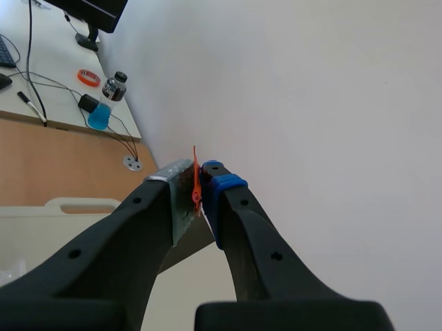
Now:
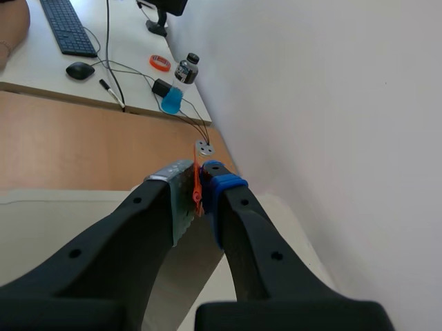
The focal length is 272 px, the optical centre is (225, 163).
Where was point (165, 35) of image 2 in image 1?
[96, 50]
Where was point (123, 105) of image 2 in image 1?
[45, 119]
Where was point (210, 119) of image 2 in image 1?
[139, 136]
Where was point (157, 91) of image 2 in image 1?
[84, 106]
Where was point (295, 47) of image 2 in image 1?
[216, 74]
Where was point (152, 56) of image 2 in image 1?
[81, 71]
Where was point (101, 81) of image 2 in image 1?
[19, 93]
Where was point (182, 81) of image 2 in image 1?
[110, 98]
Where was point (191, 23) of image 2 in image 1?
[123, 42]
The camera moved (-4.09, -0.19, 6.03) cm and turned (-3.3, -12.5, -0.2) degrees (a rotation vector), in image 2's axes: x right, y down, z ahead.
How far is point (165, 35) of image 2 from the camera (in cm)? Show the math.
Match in image 1: (96, 50)
Lens distortion: small
Without the rotation = (96, 50) rotated by (3.3, 12.5, 0.2) degrees = (161, 40)
Shift in y = 40 - 35 = 5 px, too small to triangulate
Depth by eye ~ 136.1 cm
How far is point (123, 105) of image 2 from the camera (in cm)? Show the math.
Match in image 1: (45, 119)
Lens distortion: small
Without the rotation = (45, 119) rotated by (3.3, 12.5, 0.2) degrees = (119, 108)
Shift in x = 119 - 123 = -4 px, too small to triangulate
Depth by eye ~ 86.2 cm
